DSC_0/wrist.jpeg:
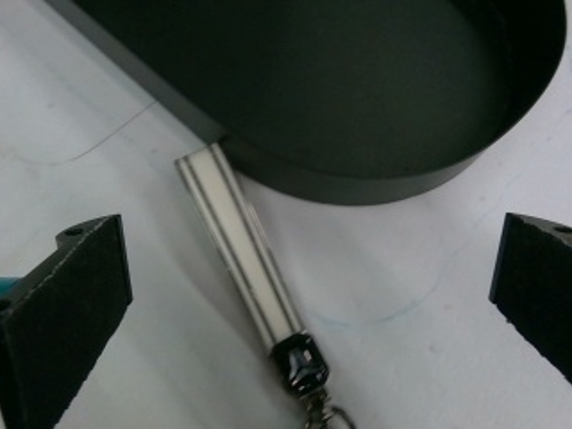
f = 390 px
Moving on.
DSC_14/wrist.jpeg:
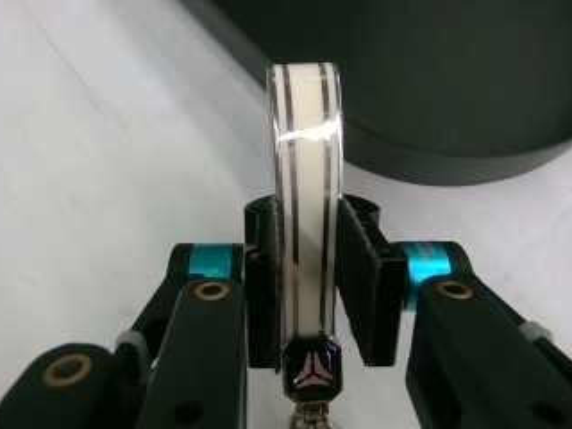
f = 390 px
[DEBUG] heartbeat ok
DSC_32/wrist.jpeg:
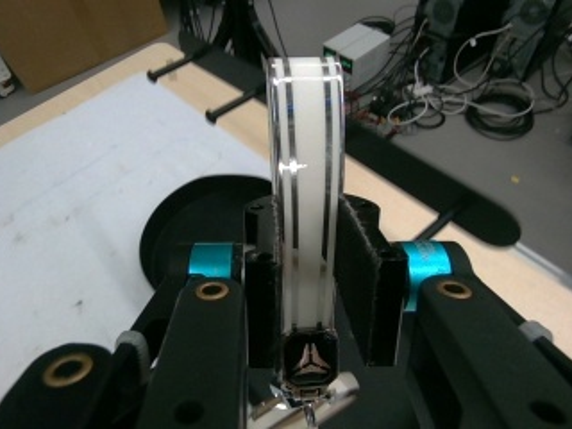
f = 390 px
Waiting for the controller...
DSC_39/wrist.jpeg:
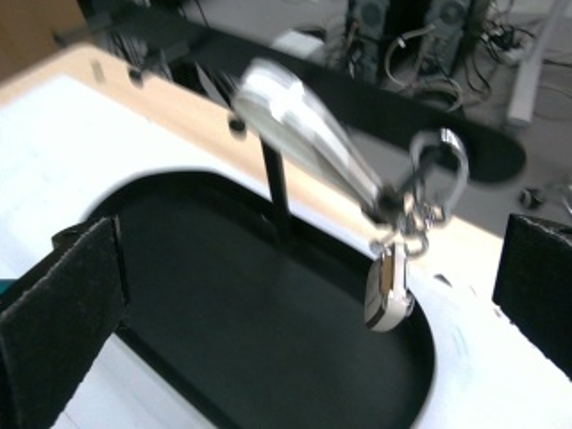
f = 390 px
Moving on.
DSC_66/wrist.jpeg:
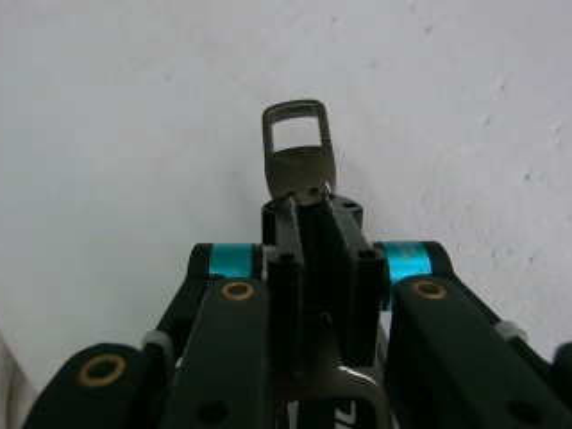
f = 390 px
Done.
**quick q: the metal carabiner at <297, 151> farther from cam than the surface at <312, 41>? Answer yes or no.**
No

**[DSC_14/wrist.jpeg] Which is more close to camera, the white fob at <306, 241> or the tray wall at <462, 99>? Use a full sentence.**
For the white fob at <306, 241> versus the tray wall at <462, 99>, closer to the camera is the white fob.

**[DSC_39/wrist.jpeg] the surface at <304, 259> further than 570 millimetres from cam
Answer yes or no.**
No

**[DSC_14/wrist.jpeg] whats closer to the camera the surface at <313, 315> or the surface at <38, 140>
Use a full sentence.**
Comparing how far the surface at <313, 315> and the surface at <38, 140> are from the camera, the nearer is the surface at <313, 315>.

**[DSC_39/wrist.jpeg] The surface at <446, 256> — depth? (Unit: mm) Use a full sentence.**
The surface at <446, 256> sits 345 millimetres from the camera.

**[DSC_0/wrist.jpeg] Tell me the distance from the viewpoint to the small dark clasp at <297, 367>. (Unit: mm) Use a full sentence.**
In camera coordinates, the small dark clasp at <297, 367> has a depth of 123 millimetres.

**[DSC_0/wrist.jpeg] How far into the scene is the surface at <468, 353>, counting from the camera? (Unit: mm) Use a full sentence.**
The image puts the surface at <468, 353> at a depth of 138 millimetres.

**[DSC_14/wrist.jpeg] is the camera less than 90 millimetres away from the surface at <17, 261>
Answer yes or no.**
No

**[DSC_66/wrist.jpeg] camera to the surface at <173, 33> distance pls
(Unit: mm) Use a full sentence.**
The surface at <173, 33> is at a depth of 184 millimetres.

